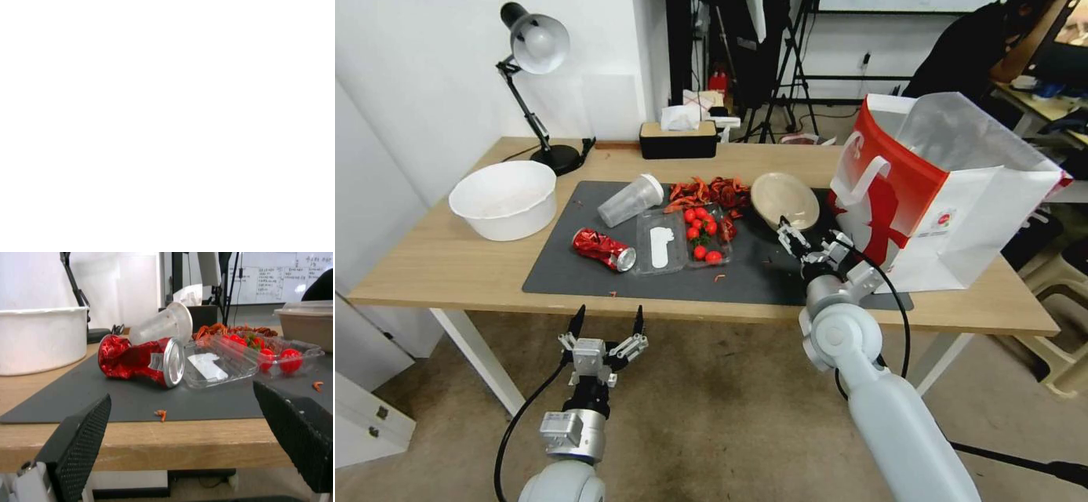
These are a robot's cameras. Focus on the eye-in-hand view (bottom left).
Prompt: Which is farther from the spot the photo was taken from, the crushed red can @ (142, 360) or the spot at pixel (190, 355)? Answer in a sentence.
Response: Of the crushed red can @ (142, 360) and the spot at pixel (190, 355), the one sitting further away is the spot at pixel (190, 355).

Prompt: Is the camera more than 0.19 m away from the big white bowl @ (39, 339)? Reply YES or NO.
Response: YES

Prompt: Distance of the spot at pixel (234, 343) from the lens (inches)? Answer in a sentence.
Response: The range from the camera to the spot at pixel (234, 343) is 12.8 in.

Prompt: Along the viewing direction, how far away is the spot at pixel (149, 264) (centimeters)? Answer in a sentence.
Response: Relative to the camera, the spot at pixel (149, 264) sits at a depth of 66.6 cm.

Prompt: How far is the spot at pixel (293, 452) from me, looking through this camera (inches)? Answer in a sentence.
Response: The spot at pixel (293, 452) is at a depth of 3.3 in.

